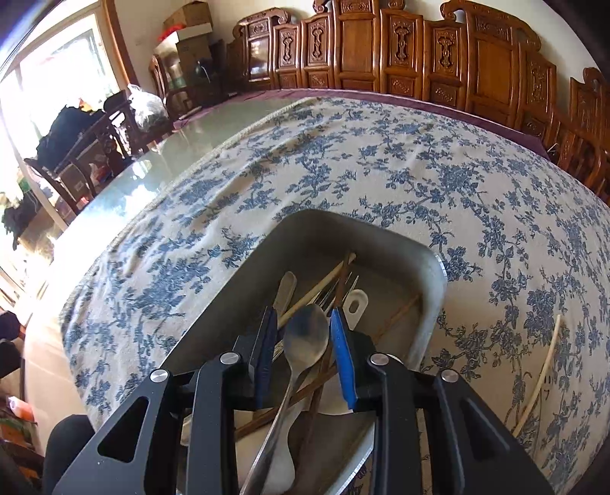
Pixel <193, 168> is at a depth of 38.7 cm.
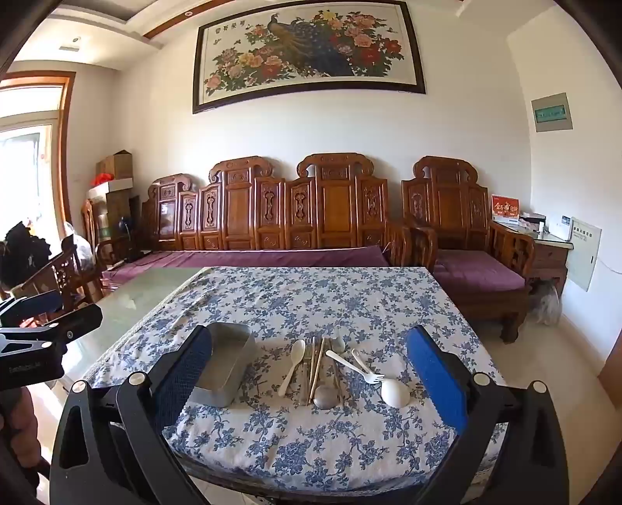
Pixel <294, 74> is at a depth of 135.4 cm.
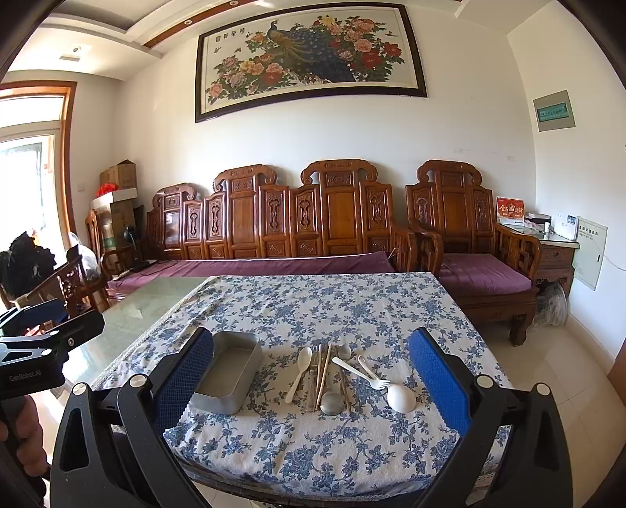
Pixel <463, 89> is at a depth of 119.9 cm.
